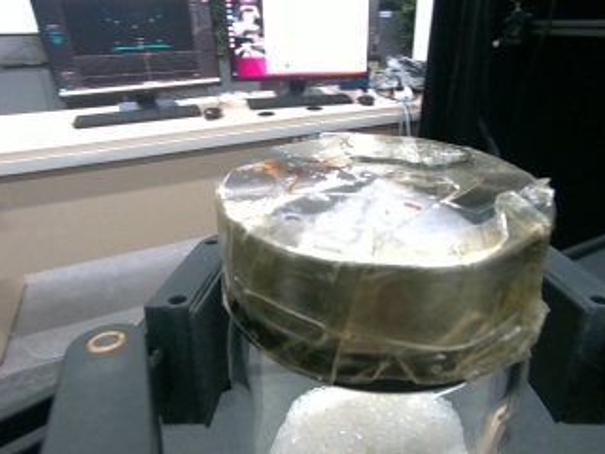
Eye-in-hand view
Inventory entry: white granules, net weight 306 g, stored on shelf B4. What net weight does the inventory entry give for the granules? 306 g
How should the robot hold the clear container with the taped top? Grip it gently and keep it upright.
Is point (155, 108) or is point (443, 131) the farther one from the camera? Point (155, 108)
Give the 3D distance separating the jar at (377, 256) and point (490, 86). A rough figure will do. 4 ft
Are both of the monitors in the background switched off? No, both screens are lit up.
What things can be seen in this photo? A clear container of white grains with a taped lid, dark gripper parts, and a desk with two monitors, keyboards and mice.
